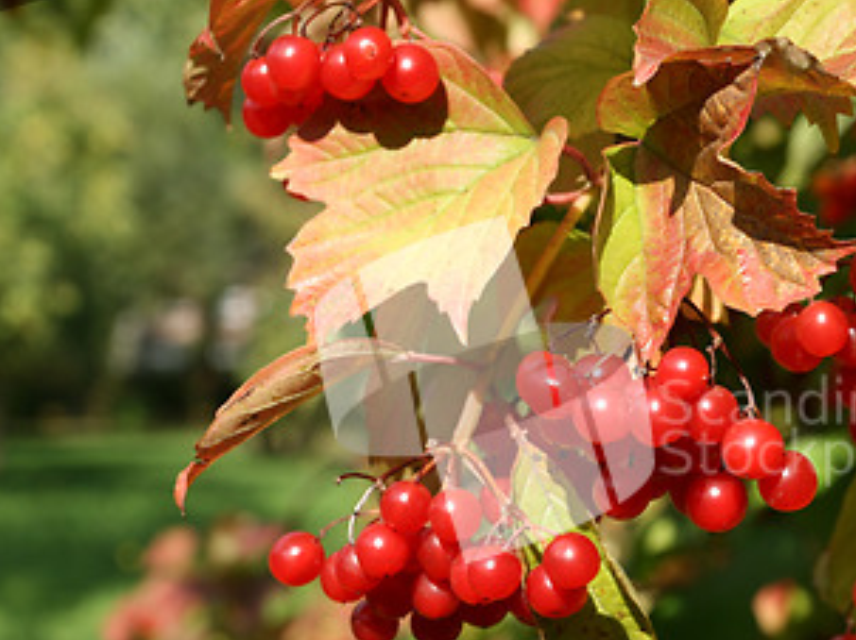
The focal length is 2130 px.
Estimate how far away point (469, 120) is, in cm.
39.3
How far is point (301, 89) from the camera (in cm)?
39.0
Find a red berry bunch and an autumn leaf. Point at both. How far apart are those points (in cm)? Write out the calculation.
Red berry bunch: pixel (437, 570), depth ≈ 37.9 cm
Autumn leaf: pixel (418, 196), depth ≈ 38.5 cm
Gap across the image ≈ 6.7 cm
Depth gap = 38.5 - 37.9 = 0.6 cm
Total distance = √(gap across the image² + depth gap²) = √(6.7² + 0.6²) = 6.7 cm
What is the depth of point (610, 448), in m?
0.368
